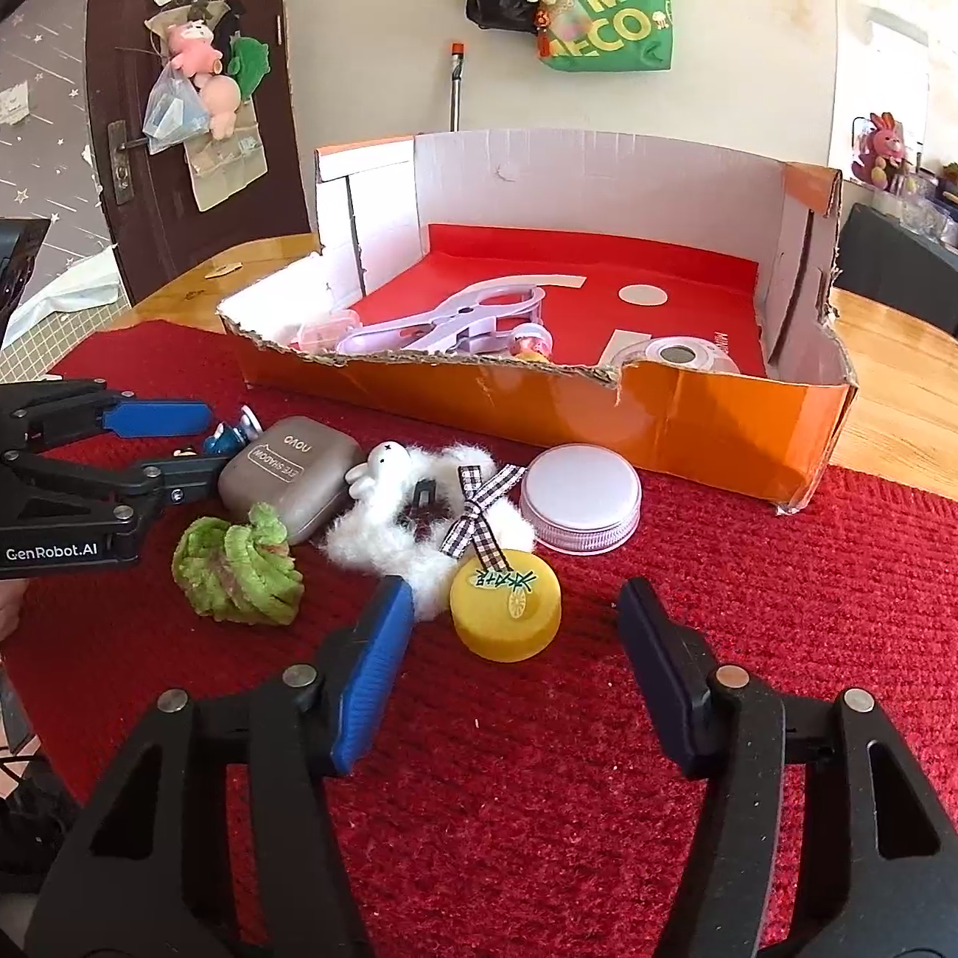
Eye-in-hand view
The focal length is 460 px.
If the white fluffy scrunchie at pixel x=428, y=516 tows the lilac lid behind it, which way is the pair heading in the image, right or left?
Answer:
left
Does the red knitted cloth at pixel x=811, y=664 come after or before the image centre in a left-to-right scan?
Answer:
after
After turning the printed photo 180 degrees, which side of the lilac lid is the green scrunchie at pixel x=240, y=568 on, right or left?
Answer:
right
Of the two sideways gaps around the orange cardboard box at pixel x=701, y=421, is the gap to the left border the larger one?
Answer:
yes
